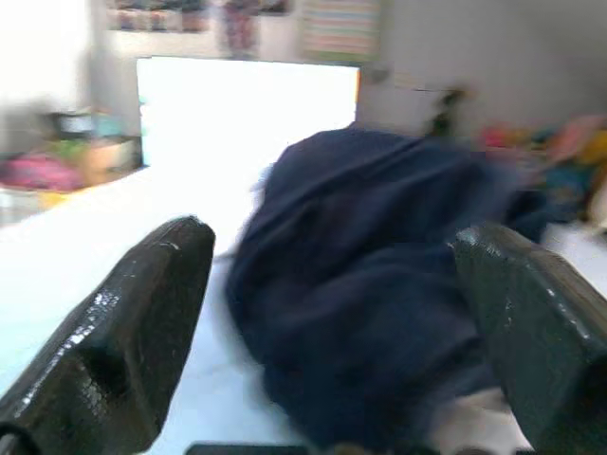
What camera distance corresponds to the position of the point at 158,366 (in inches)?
2.80

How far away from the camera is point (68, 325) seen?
6.1cm

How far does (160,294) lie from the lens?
7.0cm

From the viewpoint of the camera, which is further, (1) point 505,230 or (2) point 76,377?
(1) point 505,230

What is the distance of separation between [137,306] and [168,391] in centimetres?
2.3

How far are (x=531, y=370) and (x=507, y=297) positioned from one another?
0.047 ft

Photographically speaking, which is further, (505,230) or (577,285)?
(505,230)

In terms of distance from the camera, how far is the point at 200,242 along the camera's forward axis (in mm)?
92

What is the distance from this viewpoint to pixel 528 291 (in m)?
0.07

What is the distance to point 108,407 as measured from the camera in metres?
0.06

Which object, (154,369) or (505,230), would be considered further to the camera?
(505,230)

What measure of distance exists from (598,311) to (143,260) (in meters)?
0.08

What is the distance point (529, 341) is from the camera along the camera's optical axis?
72 millimetres

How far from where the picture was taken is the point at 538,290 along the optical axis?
0.229ft

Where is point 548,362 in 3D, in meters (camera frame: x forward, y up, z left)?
(0.067, -0.024, -0.043)

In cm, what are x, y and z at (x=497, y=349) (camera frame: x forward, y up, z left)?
(8.3, -2.7, -4.2)

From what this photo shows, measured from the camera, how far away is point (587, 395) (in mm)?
61

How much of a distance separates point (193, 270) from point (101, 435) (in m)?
0.04

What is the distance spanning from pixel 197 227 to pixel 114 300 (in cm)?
3.2

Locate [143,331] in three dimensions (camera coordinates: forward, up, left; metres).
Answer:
(0.065, -0.018, 0.027)
